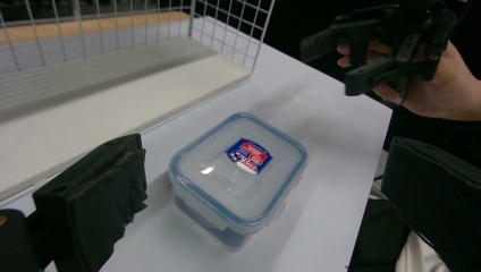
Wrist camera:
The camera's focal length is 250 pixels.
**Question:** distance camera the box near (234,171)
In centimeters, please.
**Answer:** Estimated at 20.7cm.

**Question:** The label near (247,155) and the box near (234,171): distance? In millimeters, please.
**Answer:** Straight line: 24mm.

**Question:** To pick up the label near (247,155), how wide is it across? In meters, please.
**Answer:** About 0.036m.

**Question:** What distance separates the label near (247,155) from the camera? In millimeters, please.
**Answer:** About 223mm from the camera.

